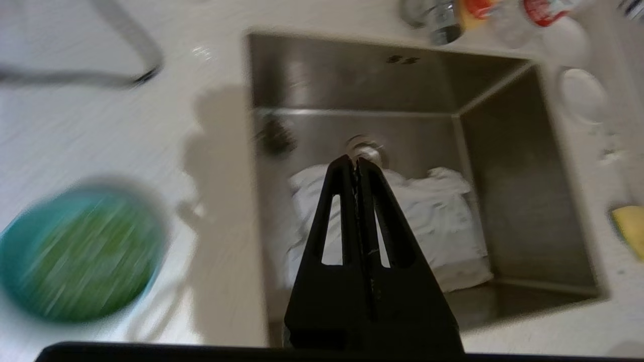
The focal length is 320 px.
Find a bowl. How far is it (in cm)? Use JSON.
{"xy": [76, 253], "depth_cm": 30.1}
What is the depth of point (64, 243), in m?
0.301
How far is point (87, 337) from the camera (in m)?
0.286
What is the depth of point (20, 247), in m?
0.287
